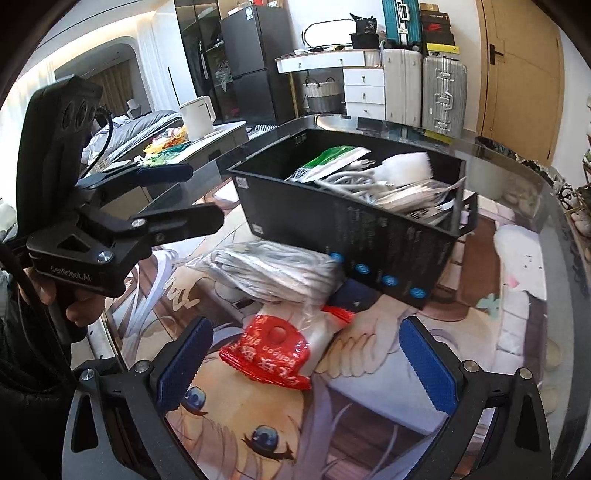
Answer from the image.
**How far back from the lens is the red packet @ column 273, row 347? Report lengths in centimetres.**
11.9 cm

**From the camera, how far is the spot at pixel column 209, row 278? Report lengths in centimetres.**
19.6 cm

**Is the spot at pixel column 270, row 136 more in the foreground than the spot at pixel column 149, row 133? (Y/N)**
Y

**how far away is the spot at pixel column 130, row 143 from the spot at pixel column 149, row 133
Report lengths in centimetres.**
17.7 cm

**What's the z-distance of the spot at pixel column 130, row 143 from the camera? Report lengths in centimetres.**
121.8 cm

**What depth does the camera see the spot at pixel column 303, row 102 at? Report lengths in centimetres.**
197.6 cm

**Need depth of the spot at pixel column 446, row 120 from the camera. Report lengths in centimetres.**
124.8 cm

